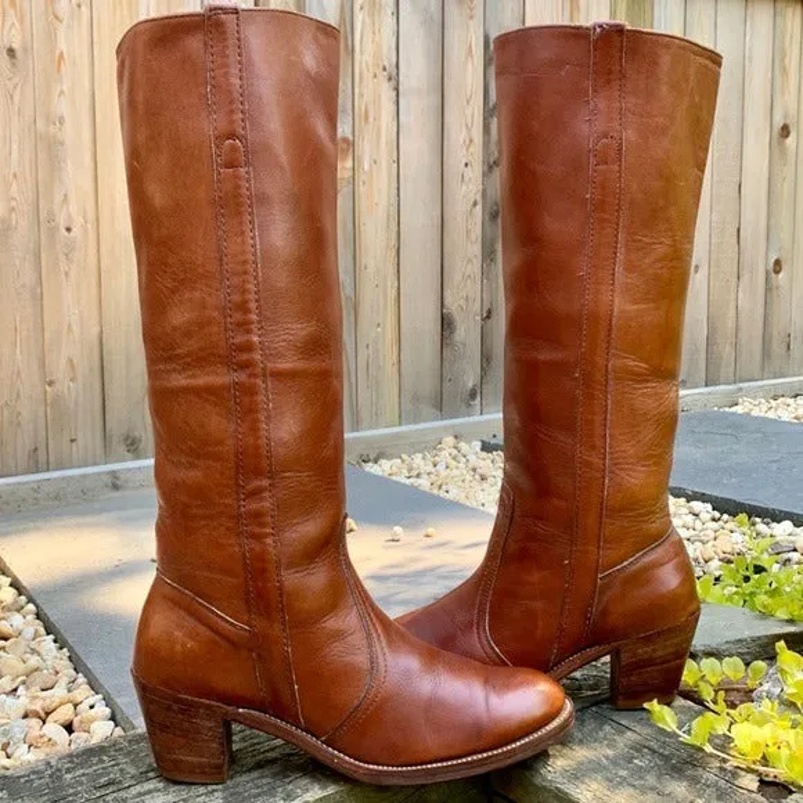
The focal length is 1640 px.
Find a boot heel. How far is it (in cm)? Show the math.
Pixel: (186, 737)
Opposite edges: (134, 679), (224, 780)
Size in the image = sqrt((224 - 134)**2 + (780 - 679)**2) = 135 px
True size ~ 8.2 cm
Depth = focal length * true size / size in the image = 1640 * 8.2 / 135 = 99.6 cm
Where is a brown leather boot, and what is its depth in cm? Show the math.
Pixel: (269, 434)
Opposite edges: (186, 18), (346, 771)
Size in the image = sqrt((346 - 186)**2 + (771 - 18)**2) = 770 px
True size ~ 45.6 cm
Depth = focal length * true size / size in the image = 1640 * 45.6 / 770 = 97.1 cm
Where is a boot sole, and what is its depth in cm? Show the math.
Pixel: (209, 742)
Opposite edges: (151, 734), (554, 742)
Size in the image = sqrt((554 - 151)**2 + (742 - 734)**2) = 403 px
True size ~ 24.3 cm
Depth = focal length * true size / size in the image = 1640 * 24.3 / 403 = 98.9 cm
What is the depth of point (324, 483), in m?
0.986
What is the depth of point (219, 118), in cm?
93.5
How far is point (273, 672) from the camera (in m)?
0.975
